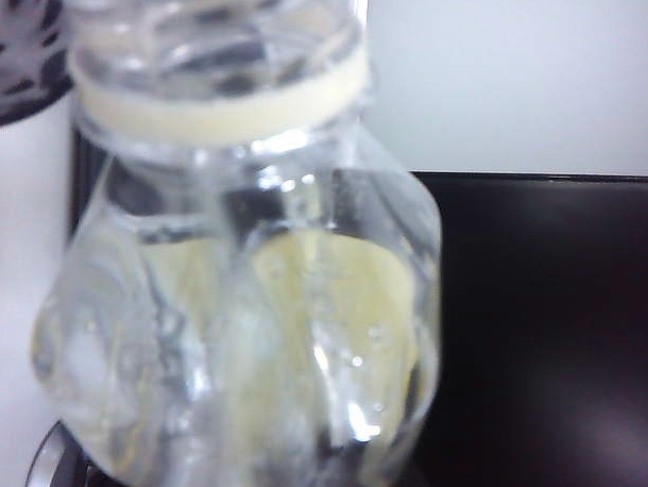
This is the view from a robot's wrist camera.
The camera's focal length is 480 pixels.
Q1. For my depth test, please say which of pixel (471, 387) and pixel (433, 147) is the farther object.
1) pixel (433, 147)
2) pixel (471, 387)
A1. 1

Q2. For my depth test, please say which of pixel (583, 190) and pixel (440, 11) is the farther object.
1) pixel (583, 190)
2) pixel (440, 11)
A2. 2

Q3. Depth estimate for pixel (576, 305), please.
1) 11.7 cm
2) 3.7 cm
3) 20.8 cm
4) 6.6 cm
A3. 3

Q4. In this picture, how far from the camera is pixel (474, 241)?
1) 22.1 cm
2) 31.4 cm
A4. 1

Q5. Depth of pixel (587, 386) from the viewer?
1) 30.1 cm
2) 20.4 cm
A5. 2

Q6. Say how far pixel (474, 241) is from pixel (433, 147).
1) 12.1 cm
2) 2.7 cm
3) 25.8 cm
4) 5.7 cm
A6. 1

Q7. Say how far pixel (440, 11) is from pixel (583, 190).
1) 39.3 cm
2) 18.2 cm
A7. 2

